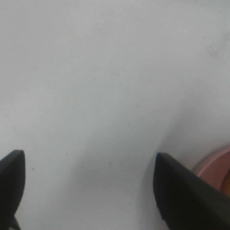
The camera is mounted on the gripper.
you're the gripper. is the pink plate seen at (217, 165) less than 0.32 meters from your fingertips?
Yes

